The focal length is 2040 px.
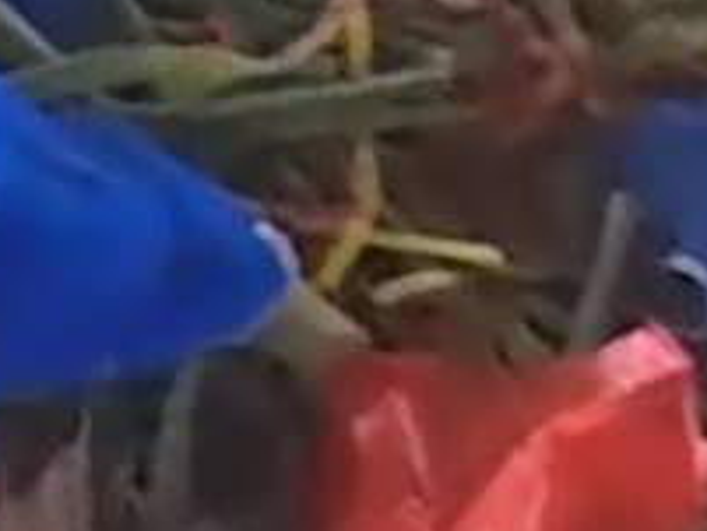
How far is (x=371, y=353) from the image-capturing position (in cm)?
107.8

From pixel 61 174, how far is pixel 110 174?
0.090 feet

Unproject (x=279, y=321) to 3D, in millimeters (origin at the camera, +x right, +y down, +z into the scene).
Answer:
(-38, 29, 1043)

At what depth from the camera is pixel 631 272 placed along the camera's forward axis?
1.118 meters

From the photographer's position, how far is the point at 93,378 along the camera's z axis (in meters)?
0.989

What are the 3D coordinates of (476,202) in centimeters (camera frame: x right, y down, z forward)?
(6.8, -3.5, 113.4)

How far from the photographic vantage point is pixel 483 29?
1262 mm

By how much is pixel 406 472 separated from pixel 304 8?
379 mm

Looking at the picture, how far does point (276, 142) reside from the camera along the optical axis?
1.175 metres

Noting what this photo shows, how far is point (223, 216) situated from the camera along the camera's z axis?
104.1 cm

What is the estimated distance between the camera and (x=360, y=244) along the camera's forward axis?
1.073m

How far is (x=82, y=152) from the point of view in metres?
1.007

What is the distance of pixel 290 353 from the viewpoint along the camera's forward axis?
1.083 m

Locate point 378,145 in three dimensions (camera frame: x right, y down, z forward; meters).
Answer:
(0.013, -0.067, 1.141)
